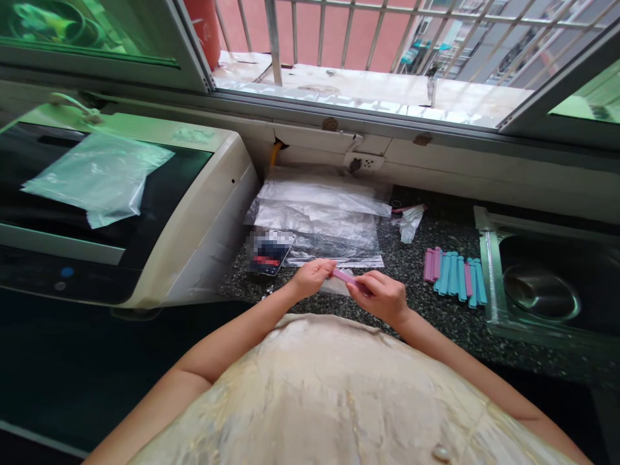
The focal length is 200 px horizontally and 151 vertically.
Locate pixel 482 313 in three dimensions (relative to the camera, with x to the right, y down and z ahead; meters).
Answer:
(0.428, 0.268, 0.507)

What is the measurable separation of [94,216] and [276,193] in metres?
0.401

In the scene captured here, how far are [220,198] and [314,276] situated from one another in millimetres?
366

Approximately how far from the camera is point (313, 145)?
0.606 meters

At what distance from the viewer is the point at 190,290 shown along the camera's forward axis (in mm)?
520

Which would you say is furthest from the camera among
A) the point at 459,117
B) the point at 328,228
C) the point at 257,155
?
the point at 459,117

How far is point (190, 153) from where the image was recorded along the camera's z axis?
46.0 centimetres

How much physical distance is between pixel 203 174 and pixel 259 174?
0.925ft

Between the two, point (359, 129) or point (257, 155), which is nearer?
point (359, 129)

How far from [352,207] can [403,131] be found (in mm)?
275

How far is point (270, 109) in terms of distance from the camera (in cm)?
54.8

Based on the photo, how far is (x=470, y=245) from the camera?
0.603m

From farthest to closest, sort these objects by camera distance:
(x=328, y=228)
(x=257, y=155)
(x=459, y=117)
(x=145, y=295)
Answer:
(x=459, y=117)
(x=257, y=155)
(x=328, y=228)
(x=145, y=295)

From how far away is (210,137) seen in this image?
1.605ft

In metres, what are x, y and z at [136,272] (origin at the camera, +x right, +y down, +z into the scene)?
(-0.328, 0.100, 0.383)

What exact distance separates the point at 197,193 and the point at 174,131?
241mm

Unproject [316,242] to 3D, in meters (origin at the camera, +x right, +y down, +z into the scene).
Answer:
(0.017, 0.036, 0.580)

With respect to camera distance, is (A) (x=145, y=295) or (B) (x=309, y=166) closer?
(A) (x=145, y=295)

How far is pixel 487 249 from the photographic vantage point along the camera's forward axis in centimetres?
59.9

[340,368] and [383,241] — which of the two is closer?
[340,368]

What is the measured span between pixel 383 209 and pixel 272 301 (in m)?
0.458

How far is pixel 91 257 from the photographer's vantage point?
400 millimetres

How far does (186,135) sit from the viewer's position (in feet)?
1.596
